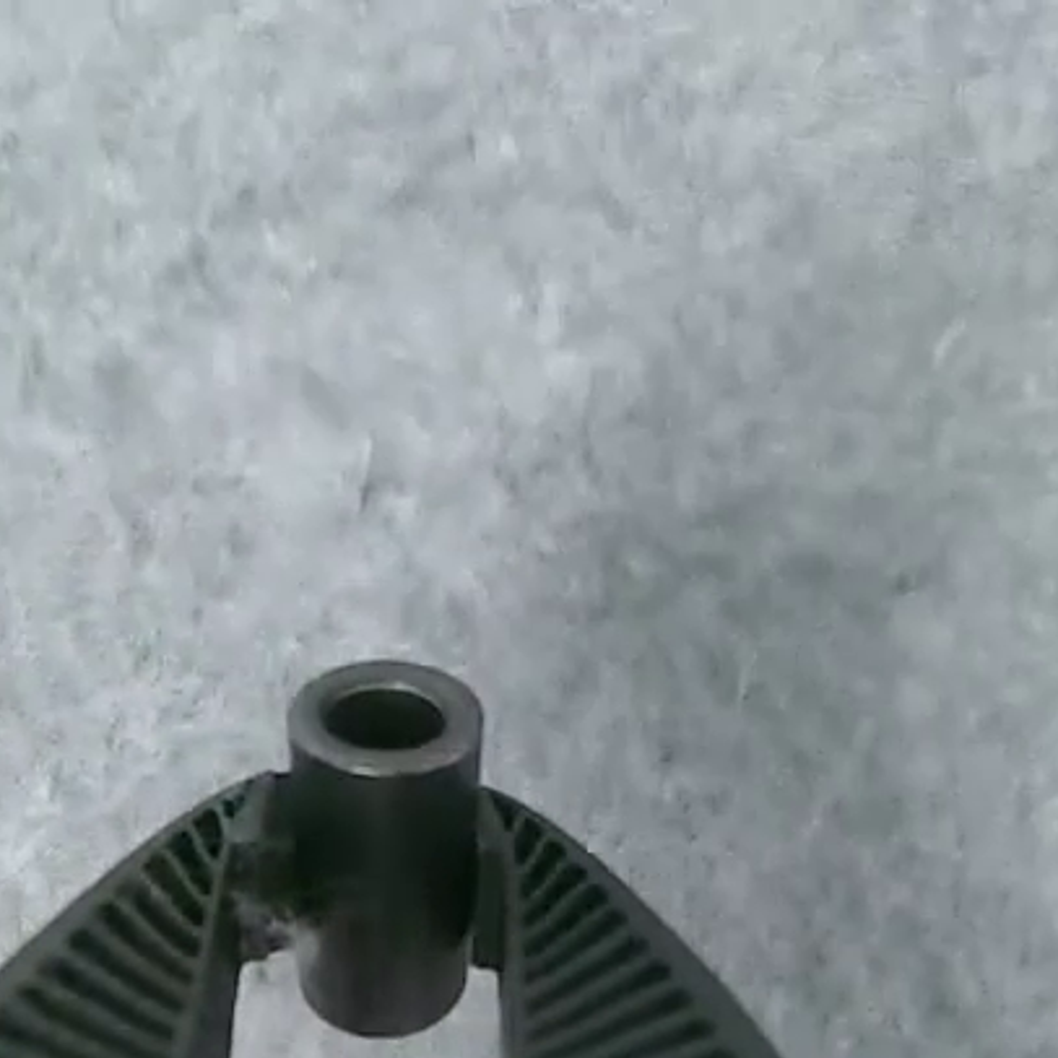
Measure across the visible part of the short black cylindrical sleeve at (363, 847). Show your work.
Real span ~ 1.7 cm
Opposite edges: (296, 845), (475, 852)
Span in the image = sqrt((475 - 296)**2 + (852 - 845)**2) = 179 px
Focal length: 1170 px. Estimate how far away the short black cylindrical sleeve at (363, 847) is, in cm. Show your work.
Distance from the camera = focal length * real span / span in the image = 1170 * 1.7 / 179 = 11.1 cm
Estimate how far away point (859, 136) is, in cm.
25.8
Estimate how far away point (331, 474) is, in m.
0.253
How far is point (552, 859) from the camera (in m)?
0.114
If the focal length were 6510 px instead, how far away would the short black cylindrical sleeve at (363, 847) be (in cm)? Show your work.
Distance from the camera = focal length * real span / span in the image = 6510 * 1.7 / 179 = 61.8 cm
